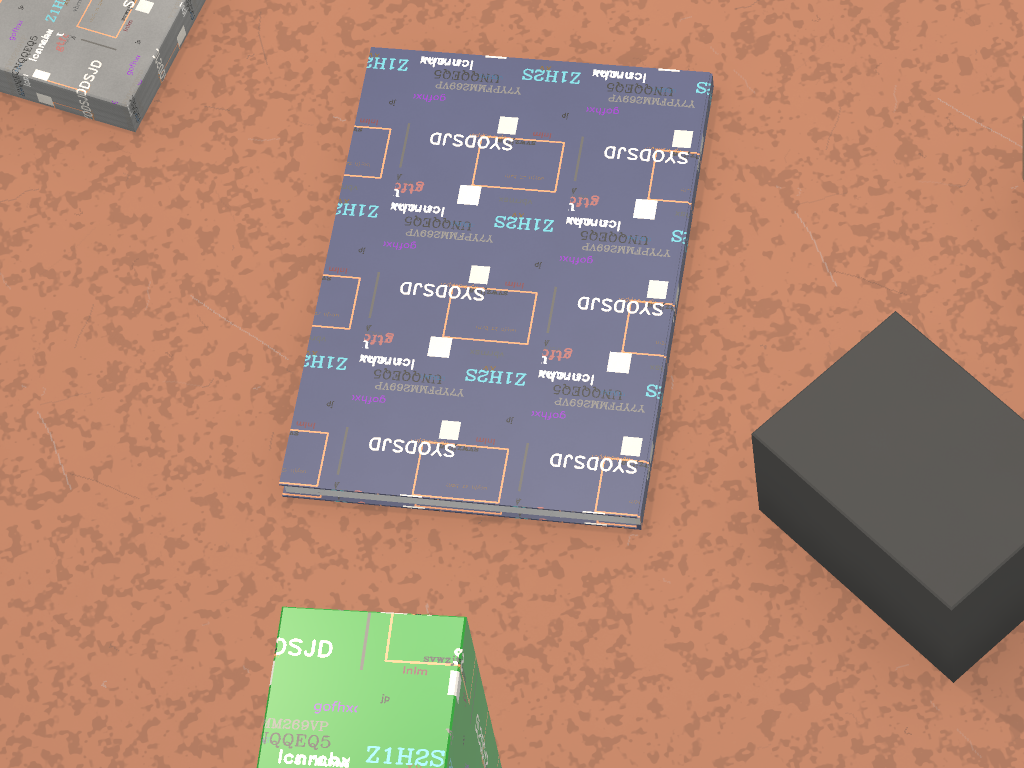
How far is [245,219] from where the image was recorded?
197.3 cm

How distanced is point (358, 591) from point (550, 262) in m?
0.175

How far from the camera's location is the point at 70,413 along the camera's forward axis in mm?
1930

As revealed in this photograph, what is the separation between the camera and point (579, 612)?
185.4cm

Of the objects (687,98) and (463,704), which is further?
(687,98)

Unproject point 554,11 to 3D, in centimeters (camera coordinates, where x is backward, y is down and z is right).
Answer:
(-201.4, -17.1, 1.9)

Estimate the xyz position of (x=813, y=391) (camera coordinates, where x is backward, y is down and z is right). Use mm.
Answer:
(-1821, 3, 125)

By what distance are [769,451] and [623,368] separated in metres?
0.112

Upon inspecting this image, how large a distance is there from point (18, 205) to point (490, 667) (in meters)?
0.326

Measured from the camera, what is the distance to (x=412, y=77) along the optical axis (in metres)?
1.990

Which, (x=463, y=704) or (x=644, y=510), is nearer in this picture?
(x=463, y=704)

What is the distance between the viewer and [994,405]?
71.23 inches

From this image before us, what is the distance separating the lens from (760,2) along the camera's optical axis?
200.5 centimetres

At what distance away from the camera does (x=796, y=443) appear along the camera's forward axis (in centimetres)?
180.9

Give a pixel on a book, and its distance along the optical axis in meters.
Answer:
(501, 288), 1.927 meters

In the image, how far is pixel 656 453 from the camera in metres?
1.890

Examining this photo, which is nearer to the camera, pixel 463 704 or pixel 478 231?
pixel 463 704

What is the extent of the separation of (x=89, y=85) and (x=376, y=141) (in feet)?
0.441
